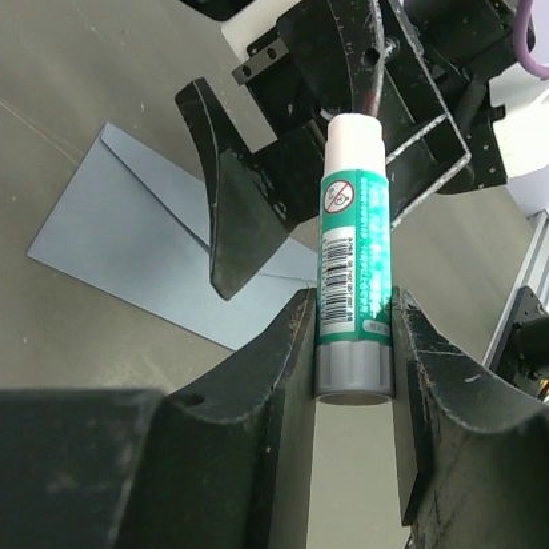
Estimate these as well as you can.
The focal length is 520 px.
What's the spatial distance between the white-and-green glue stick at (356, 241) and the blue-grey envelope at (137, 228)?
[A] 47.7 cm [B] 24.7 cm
[B]
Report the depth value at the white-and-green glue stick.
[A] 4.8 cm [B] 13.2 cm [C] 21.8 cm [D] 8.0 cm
[B]
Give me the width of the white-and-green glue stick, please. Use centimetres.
1.9 cm
